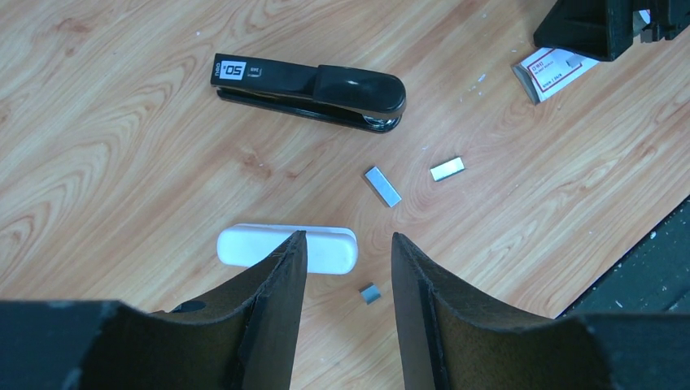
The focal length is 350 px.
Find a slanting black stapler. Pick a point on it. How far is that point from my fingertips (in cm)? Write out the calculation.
Where the fingertips would meet: at (347, 239), depth ≈ 14.9 cm
Slanting black stapler: at (346, 97), depth ≈ 24.1 cm
Forward = object depth − fingertip depth = 24.1 − 14.9 = 9.2 cm
Right of the fingertips ≈ -0.2 cm
Down from the fingertips ≈ -8.7 cm
Distance = √(forward² + right² + down²) = √(9.2² + (-0.2)² + (-8.7)²) = 12.7 cm
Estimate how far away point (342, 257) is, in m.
0.249
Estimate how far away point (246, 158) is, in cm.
29.5
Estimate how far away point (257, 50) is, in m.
0.292
